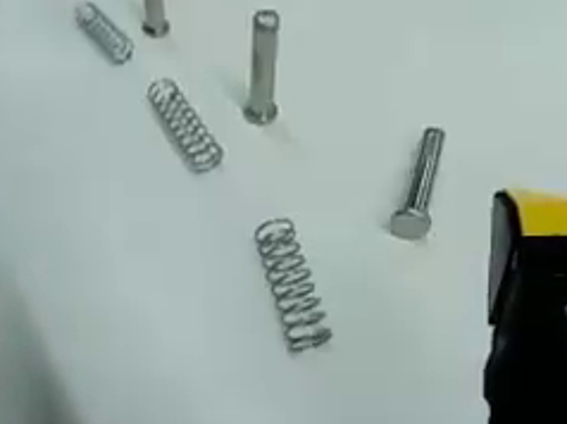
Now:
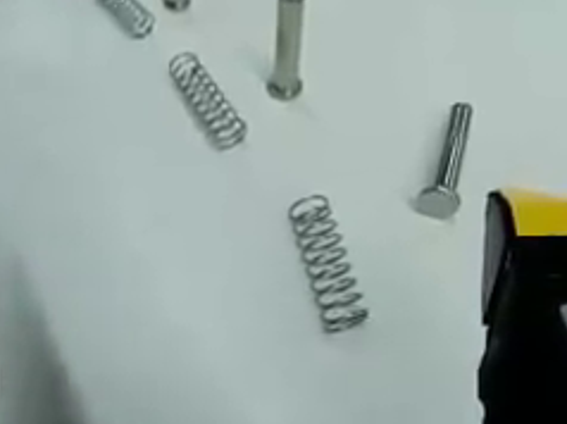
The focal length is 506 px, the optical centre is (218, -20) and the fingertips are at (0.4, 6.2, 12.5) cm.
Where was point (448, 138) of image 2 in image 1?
[419, 161]
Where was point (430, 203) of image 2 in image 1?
[401, 225]
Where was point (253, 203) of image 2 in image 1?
[227, 226]
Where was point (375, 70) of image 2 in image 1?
[349, 94]
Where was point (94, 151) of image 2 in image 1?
[75, 172]
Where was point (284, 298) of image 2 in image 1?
[254, 317]
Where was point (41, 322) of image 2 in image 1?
[32, 333]
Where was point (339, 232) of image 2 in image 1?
[302, 253]
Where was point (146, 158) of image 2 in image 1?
[125, 180]
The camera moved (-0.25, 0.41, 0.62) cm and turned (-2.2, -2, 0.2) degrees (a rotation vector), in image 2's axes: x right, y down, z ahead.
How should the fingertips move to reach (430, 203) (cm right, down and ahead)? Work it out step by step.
Same point in image 1: (401, 225)
Lens distortion: too large to triangulate
Depth by eye ≈ 17.0 cm
Right of the camera ≈ 8.2 cm
Down from the camera ≈ 8.6 cm
From the fingertips = (right, down, depth) - fingertips = (8.2, 8.6, 17.0) - (0.4, 6.2, 12.5) = (7.8, 2.4, 4.5) cm
Is that point where the fingertips would close? no
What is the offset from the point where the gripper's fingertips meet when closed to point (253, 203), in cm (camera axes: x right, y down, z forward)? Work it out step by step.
Same point in image 1: (227, 226)
Lens distortion: too large to triangulate
Depth by eye ≈ 18.2 cm
Right of the camera ≈ 1.4 cm
Down from the camera ≈ 8.6 cm
From the fingertips = (right, down, depth) - fingertips = (1.4, 8.6, 18.2) - (0.4, 6.2, 12.5) = (1.0, 2.4, 5.7) cm
Is that point where the fingertips would close? no
